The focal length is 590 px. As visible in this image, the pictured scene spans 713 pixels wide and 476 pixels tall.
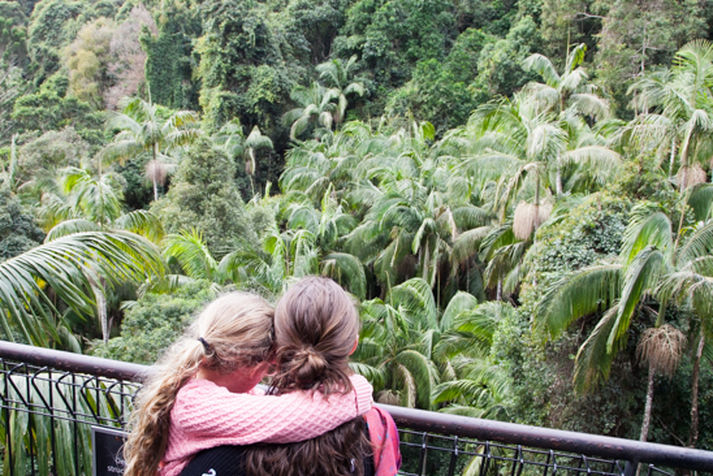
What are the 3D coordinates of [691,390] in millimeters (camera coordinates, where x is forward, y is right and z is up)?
(8930, 4960, -2277)

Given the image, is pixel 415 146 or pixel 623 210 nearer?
pixel 623 210

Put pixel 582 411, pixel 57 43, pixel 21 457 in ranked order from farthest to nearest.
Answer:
pixel 57 43
pixel 582 411
pixel 21 457

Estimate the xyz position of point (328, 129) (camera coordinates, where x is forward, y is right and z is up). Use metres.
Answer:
(27.80, -1.34, 5.11)

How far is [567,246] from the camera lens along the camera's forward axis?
31.0 ft

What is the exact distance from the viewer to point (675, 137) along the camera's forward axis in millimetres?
10260

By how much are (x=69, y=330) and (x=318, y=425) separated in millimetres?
14381

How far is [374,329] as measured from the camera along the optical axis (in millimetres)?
12260

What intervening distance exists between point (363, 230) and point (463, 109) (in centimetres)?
1186

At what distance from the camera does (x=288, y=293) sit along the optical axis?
125cm

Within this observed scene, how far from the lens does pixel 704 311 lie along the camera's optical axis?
7.59m

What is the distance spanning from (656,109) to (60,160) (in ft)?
72.5

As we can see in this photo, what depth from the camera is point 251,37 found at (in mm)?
26935

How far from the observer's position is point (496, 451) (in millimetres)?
8069

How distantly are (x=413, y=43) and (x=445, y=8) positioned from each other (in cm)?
309

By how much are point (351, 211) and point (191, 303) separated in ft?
38.5

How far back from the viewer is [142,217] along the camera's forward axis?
13.4 m

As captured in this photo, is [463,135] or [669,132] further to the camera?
[463,135]

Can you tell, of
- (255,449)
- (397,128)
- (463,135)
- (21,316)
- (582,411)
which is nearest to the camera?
(255,449)

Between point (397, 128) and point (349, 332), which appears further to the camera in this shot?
point (397, 128)

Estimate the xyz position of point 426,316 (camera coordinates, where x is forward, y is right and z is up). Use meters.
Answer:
(13.94, 1.64, -1.87)

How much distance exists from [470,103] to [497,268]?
14819mm

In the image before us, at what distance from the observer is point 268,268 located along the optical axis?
13.1 m
